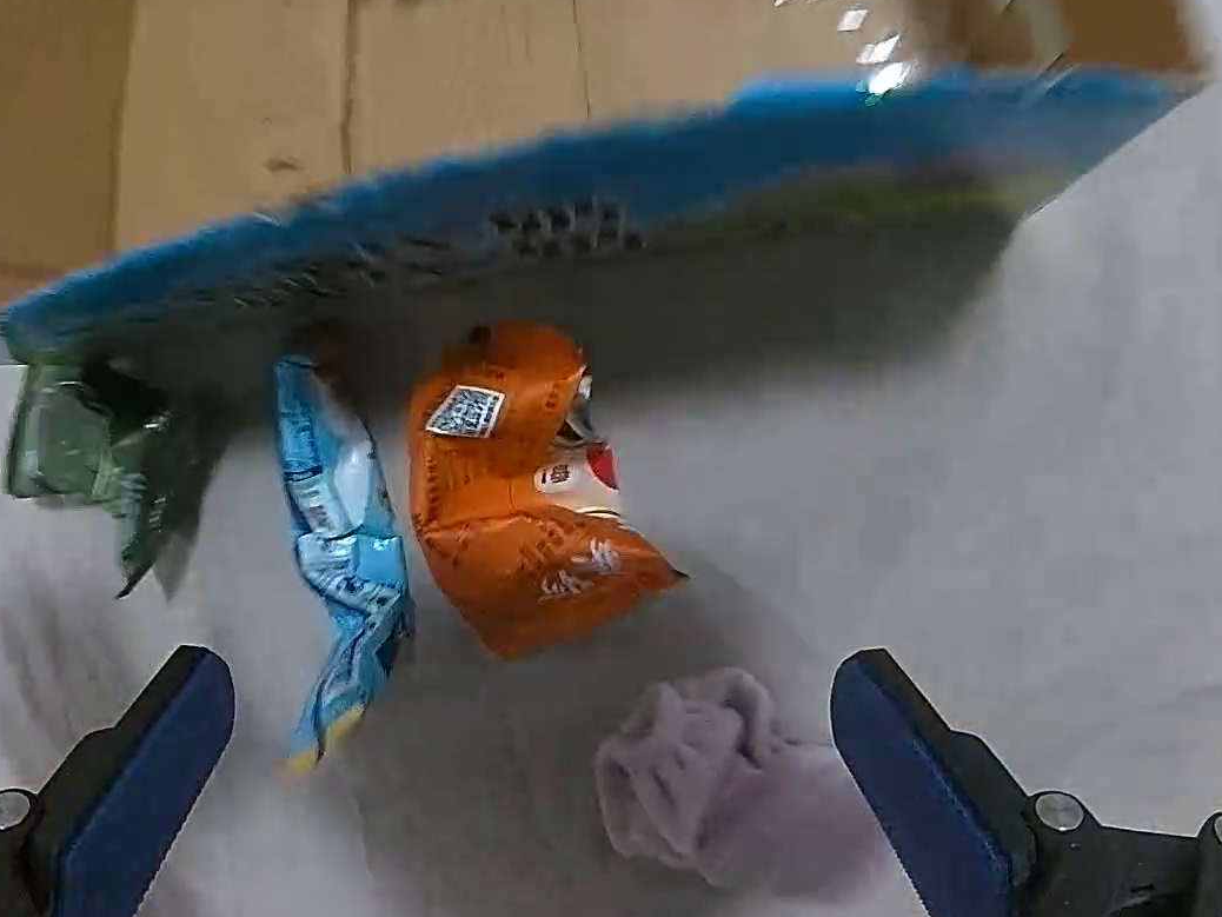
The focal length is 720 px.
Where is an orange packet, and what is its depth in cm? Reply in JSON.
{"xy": [525, 496], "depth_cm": 18.5}
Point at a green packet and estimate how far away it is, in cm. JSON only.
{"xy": [101, 447], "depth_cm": 23.6}
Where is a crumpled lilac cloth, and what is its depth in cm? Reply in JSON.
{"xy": [723, 775], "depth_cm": 19.1}
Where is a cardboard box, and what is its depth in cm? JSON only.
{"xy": [20, 97], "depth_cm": 21.1}
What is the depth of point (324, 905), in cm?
24.7
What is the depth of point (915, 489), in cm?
18.0
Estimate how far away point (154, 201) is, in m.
0.25
